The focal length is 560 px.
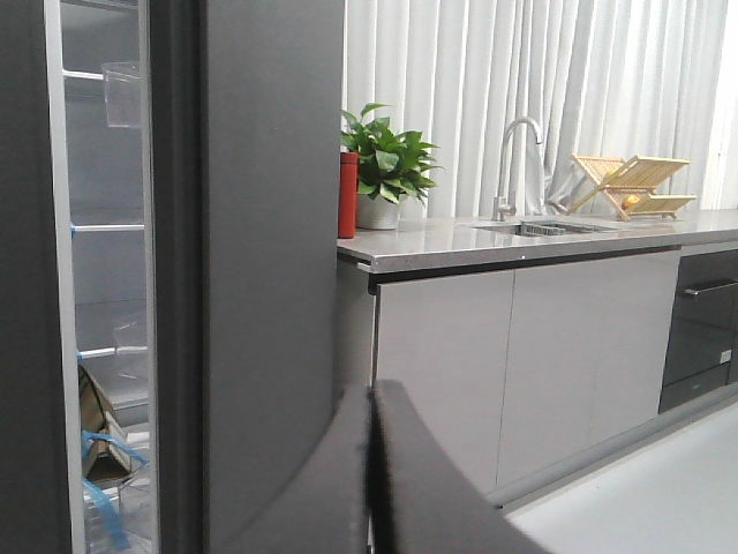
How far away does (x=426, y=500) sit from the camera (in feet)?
0.24

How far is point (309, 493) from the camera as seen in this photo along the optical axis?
2.93 inches

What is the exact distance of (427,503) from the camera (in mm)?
72

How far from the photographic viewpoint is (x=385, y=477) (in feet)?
0.27

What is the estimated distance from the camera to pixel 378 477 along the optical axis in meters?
0.09

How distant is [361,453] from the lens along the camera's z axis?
85mm

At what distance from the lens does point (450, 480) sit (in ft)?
0.26
